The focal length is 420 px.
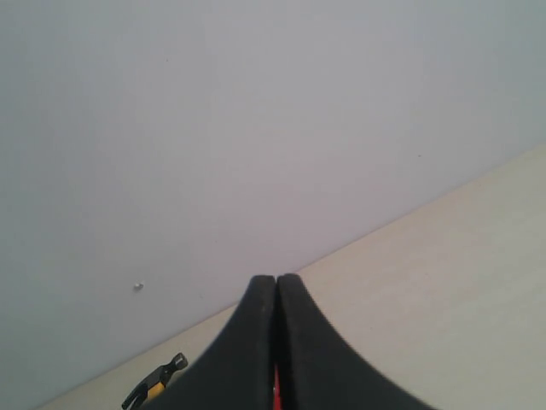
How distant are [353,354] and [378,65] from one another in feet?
1.909

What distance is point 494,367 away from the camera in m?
0.386

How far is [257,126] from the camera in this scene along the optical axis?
64.7 cm

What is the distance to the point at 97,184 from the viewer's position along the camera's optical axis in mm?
695

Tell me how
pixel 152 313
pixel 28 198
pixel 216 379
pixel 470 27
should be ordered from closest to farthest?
pixel 216 379 → pixel 470 27 → pixel 28 198 → pixel 152 313

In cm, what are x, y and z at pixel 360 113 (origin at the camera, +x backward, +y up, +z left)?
(-63.5, 11.3, -13.4)

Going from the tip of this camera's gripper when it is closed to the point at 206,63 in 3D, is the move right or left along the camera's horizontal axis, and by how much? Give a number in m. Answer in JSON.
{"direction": "left", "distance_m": 0.095}

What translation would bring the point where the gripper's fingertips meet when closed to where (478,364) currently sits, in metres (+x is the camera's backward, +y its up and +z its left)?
(-0.279, -0.132, -0.193)

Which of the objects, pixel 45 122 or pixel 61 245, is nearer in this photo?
pixel 45 122

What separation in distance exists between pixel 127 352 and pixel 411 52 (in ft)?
2.489

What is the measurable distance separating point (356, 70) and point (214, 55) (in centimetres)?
20.4

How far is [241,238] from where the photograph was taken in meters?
0.736

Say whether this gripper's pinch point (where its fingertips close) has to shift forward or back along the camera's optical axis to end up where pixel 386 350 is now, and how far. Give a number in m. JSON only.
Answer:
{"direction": "forward", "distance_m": 0.356}

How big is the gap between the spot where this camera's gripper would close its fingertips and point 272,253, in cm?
63.3

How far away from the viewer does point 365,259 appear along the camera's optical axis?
0.664 m

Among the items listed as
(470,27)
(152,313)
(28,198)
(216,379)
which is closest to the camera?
(216,379)

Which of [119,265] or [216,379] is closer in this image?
[216,379]

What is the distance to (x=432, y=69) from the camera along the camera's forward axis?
1.989 ft

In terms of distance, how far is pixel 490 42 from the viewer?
58.9 cm

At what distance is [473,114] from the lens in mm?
633

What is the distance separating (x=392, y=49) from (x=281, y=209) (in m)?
0.300

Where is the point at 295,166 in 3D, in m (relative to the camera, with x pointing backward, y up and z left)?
(-0.674, 0.034, -0.039)

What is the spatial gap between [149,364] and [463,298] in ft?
1.900

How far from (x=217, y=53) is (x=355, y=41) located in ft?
0.638

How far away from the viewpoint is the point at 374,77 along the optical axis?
2.007ft

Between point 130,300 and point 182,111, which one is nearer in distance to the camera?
point 182,111

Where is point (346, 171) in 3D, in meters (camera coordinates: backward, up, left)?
(-0.676, 0.028, -0.121)
